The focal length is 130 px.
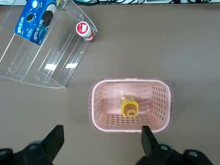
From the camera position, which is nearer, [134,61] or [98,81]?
[98,81]

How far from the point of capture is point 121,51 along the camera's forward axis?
2.105 feet

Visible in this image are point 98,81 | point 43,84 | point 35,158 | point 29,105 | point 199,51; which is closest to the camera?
point 35,158

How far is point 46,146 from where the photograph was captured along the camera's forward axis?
0.107 m

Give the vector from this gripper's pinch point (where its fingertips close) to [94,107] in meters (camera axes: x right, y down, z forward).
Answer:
(-0.052, 0.035, 0.348)

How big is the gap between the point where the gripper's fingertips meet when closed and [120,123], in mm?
419

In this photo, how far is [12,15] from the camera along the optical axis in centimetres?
63.9

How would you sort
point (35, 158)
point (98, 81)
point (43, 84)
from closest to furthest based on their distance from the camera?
point (35, 158) < point (98, 81) < point (43, 84)

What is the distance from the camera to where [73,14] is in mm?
626

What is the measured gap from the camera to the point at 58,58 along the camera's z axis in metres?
0.650

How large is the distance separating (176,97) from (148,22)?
386 mm

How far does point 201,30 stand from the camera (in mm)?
620

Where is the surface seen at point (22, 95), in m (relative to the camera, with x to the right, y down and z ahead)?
(-0.451, 0.058, 0.675)

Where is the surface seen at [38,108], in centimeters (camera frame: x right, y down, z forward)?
(-36.7, 12.3, 67.7)

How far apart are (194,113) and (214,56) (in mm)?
286

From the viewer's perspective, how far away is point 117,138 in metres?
0.671

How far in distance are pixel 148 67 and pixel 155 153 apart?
588mm

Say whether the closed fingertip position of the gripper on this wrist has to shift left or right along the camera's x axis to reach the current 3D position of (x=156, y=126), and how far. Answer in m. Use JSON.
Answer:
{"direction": "right", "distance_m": 0.183}

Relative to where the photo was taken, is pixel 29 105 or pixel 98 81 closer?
pixel 98 81

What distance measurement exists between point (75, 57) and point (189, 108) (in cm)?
60.8

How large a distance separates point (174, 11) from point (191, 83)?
0.353 meters

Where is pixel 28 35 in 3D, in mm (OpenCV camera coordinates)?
(-245, -144, 392)

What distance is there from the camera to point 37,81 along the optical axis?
563mm

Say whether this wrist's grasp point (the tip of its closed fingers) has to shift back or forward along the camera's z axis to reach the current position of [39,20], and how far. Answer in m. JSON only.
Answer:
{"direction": "forward", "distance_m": 0.236}

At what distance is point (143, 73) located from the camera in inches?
25.39

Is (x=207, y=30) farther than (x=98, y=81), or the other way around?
(x=207, y=30)

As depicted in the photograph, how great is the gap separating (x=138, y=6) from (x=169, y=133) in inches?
24.99
